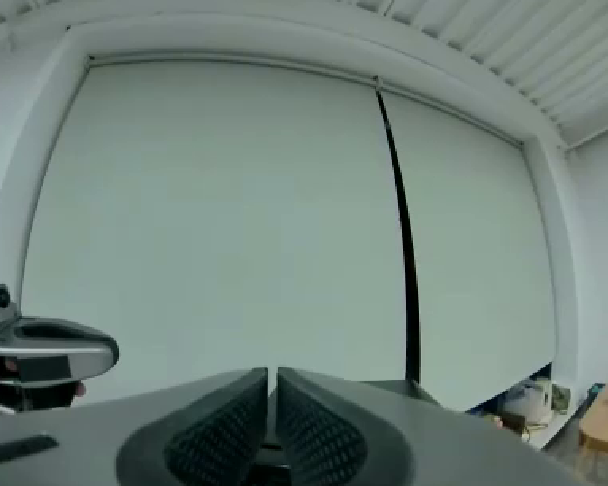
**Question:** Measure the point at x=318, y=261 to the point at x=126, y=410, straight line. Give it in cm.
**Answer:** approx. 98.8cm

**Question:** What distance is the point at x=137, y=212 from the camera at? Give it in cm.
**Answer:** approx. 83.6cm

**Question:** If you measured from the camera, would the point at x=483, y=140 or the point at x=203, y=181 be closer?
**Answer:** the point at x=203, y=181

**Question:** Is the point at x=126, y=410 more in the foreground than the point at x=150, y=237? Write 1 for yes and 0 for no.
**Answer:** 1

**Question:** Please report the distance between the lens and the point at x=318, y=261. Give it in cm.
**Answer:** approx. 103.0cm

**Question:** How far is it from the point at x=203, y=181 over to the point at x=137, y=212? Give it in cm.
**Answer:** approx. 30.8cm

